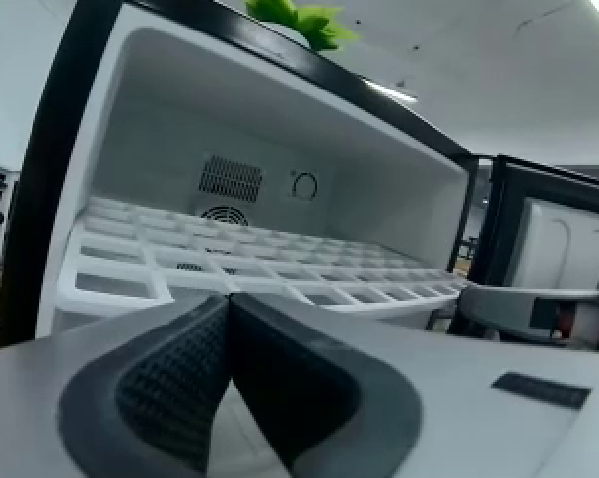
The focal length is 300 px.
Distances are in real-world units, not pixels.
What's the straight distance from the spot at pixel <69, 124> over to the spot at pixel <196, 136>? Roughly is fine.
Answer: 243 mm
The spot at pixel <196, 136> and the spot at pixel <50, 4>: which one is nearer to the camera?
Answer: the spot at pixel <196, 136>
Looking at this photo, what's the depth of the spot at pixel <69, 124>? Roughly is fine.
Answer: 103 mm
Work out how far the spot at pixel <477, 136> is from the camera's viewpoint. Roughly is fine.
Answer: 4678 mm
